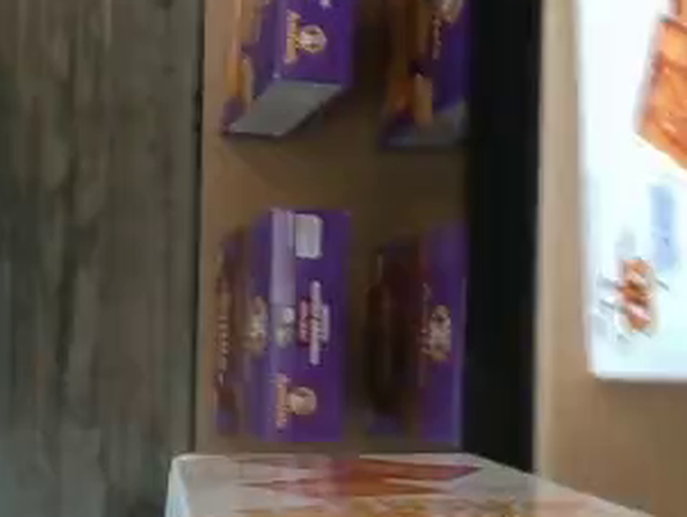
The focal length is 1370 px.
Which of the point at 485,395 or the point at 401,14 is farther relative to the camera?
the point at 401,14

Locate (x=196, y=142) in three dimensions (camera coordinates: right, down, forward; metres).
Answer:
(-0.113, -0.090, 1.059)

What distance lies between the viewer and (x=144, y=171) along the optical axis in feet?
3.518

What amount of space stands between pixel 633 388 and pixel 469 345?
0.210 feet

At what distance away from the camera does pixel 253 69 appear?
0.895m

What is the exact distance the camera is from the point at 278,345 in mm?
806

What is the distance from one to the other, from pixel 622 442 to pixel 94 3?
79.3 centimetres

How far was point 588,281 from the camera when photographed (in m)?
0.370

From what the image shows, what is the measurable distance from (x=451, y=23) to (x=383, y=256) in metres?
0.189

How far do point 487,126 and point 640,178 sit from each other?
0.290 feet

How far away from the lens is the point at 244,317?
0.882 metres

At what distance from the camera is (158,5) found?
108.6 cm

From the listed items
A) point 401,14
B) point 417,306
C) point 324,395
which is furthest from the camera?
point 401,14

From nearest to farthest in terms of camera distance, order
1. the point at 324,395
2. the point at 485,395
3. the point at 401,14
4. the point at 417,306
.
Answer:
1. the point at 485,395
2. the point at 324,395
3. the point at 417,306
4. the point at 401,14

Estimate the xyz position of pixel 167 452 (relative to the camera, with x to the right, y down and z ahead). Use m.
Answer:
(-0.137, 0.151, 1.058)

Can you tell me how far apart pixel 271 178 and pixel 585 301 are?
26.24 inches

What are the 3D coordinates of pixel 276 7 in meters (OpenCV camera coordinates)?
(-0.041, -0.151, 0.840)

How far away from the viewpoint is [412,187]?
1.051m

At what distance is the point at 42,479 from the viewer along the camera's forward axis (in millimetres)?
1030

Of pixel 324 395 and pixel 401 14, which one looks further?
pixel 401 14

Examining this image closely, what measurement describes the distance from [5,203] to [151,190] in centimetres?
11.3

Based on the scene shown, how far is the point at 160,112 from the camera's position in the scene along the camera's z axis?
42.50 inches

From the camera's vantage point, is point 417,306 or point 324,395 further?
point 417,306
